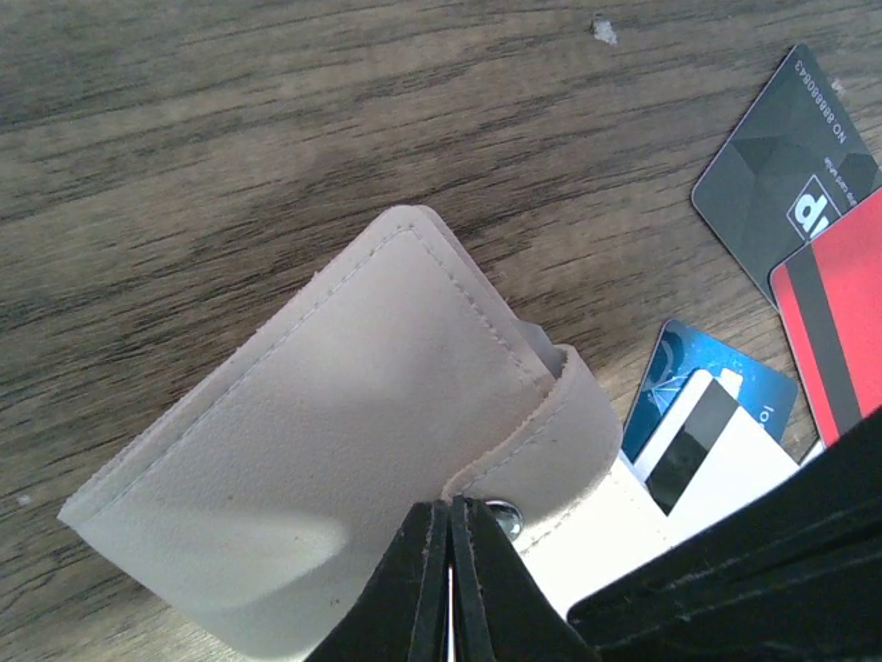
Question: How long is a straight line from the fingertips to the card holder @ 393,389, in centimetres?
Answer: Roughly 2.8 centimetres.

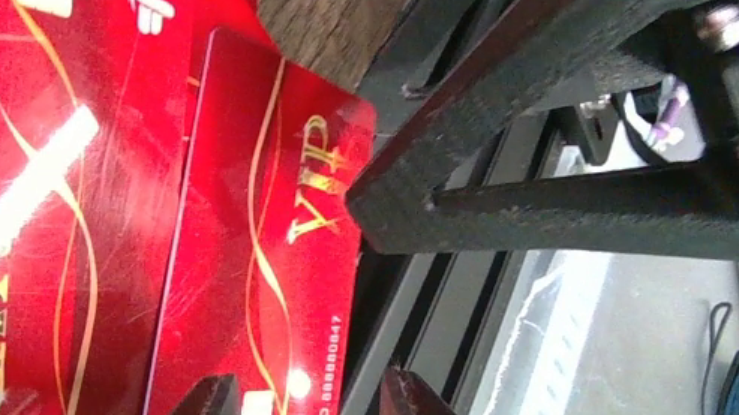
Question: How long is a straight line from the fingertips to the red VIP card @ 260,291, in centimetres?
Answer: Roughly 3.3 centimetres.

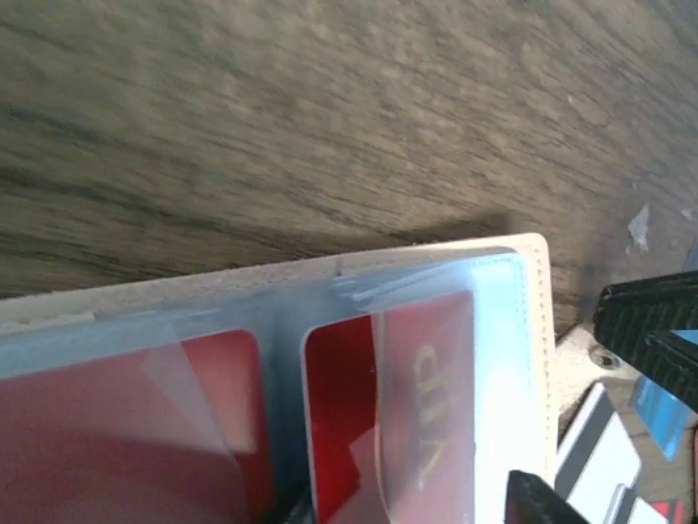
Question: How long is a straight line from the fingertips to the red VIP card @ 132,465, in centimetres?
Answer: Roughly 5.0 centimetres.

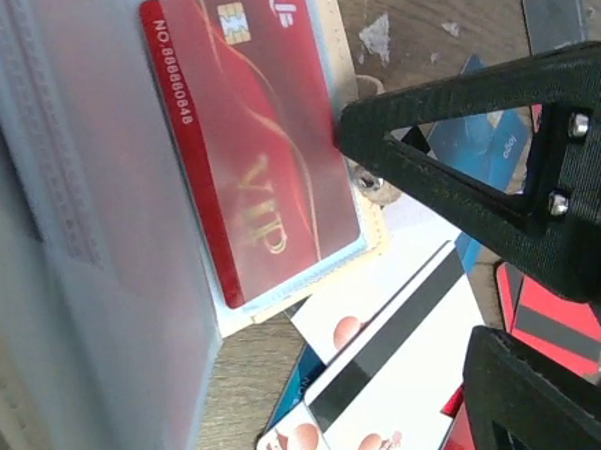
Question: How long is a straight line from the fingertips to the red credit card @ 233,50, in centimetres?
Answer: Roughly 8.5 centimetres.

